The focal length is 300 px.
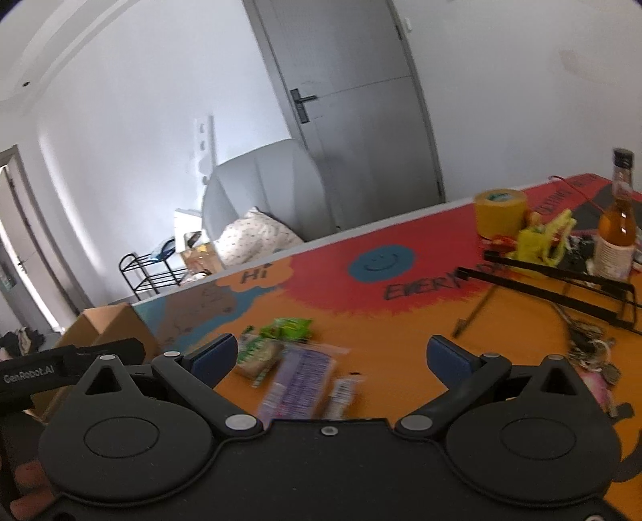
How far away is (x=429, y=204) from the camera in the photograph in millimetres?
2003

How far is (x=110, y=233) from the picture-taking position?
2.095 m

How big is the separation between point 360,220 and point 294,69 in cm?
112.0

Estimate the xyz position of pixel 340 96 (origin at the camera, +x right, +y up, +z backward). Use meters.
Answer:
(0.067, 1.049, -1.655)

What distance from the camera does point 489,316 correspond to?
269 millimetres

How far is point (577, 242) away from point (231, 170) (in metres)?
1.084

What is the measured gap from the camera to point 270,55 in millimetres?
1506

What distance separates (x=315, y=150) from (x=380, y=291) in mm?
1664

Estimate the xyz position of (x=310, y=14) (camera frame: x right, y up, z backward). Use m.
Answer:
(-0.120, 1.550, -1.368)

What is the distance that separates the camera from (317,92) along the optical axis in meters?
1.639

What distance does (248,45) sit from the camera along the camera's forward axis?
1.467 meters

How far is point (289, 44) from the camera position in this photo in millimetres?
1472

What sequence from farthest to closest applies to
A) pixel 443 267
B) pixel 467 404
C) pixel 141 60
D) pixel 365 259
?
pixel 141 60
pixel 365 259
pixel 443 267
pixel 467 404

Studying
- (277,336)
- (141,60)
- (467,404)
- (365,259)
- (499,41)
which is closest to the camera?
(467,404)

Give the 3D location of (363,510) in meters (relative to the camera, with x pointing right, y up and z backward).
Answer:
(0.005, -0.038, -0.034)

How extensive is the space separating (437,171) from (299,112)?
0.995 m

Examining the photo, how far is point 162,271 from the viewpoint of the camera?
2267mm

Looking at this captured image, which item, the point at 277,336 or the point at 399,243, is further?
the point at 399,243

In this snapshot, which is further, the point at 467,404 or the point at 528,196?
the point at 528,196

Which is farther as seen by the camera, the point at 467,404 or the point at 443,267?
the point at 443,267

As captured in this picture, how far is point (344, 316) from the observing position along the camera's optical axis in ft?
1.131

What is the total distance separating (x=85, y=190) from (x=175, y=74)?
1.296 meters

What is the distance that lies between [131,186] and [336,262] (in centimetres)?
220.3
